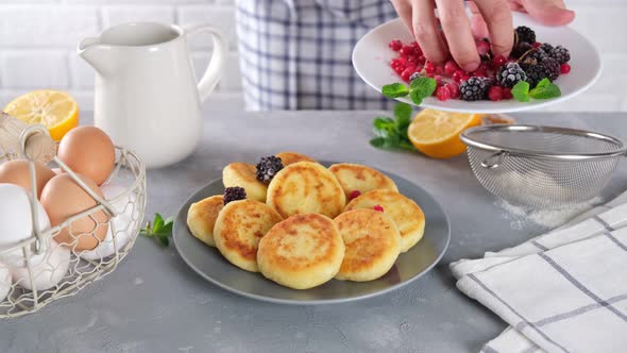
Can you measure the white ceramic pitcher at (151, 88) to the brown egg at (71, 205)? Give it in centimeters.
24.4 cm.
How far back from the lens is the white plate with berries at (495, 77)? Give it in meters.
1.020 m.
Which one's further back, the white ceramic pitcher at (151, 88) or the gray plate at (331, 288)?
The white ceramic pitcher.
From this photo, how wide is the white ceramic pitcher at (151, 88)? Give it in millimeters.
139 mm.
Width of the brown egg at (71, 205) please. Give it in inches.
1.7 in.
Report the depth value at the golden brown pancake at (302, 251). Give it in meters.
0.856 m.
